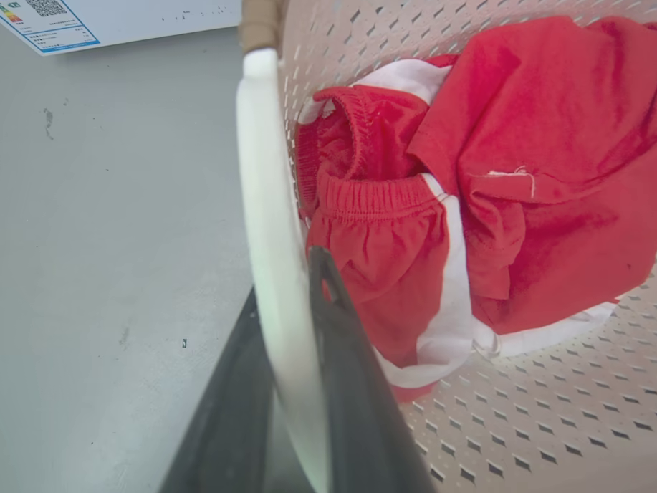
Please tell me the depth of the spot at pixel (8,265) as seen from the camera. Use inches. About 15.6 inches.
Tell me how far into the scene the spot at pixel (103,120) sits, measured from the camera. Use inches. About 16.2 inches.
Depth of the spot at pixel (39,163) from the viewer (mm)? About 404 millimeters.
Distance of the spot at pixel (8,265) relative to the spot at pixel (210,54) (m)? About 0.360 meters.
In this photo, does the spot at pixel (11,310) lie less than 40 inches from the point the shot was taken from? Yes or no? Yes.
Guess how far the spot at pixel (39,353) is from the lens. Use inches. About 15.4 inches.
